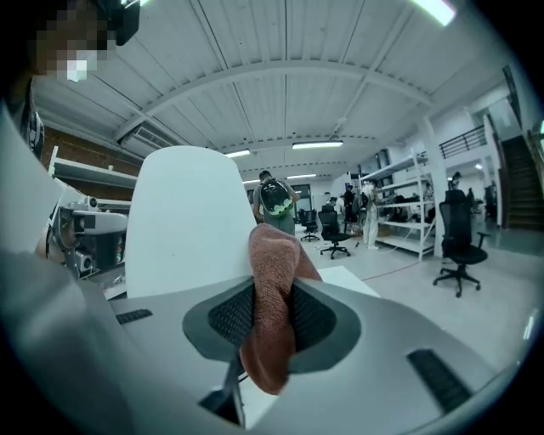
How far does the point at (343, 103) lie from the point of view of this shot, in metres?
It's about 1.695m away.
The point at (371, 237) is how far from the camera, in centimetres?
I'd say 257.5cm.
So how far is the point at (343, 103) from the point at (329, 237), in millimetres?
They're about 2666mm apart.
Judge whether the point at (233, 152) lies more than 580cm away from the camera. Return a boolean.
false
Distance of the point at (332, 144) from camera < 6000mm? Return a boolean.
true
